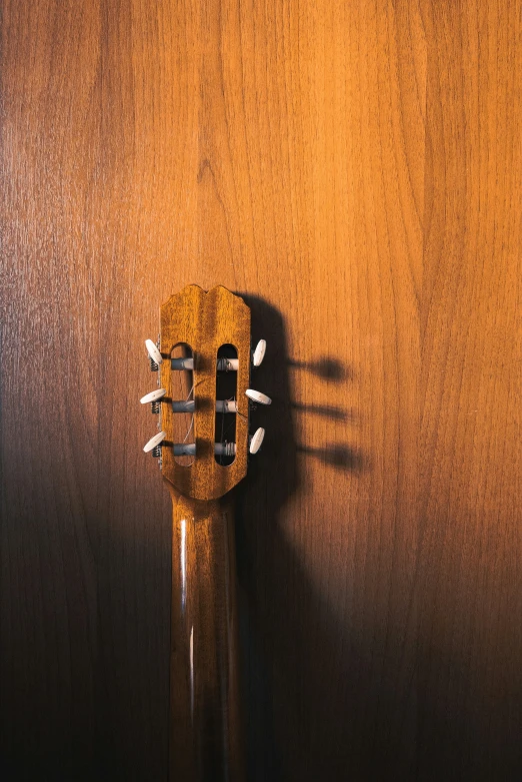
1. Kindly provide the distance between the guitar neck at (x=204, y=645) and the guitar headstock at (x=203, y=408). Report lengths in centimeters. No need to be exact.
21 centimeters
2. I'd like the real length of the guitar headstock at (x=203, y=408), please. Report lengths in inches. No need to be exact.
7 inches
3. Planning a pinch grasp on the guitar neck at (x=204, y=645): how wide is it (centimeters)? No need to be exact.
6 centimeters
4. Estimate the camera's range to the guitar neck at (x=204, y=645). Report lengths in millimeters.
899 millimeters
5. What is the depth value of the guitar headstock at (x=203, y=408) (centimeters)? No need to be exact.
91 centimeters
